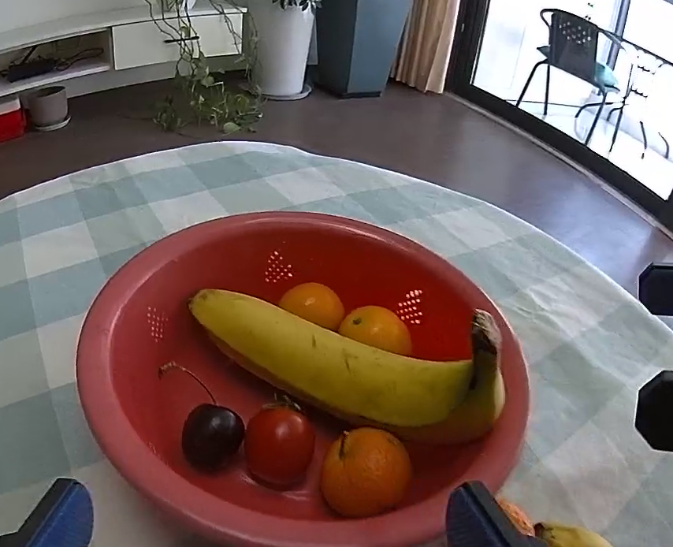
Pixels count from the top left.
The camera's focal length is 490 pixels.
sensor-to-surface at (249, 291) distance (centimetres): 27
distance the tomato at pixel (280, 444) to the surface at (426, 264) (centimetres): 13
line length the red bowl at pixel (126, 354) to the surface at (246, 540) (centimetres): 10
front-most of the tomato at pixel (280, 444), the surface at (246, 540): surface at (246, 540)
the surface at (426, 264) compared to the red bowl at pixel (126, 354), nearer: red bowl at pixel (126, 354)
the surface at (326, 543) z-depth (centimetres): 13
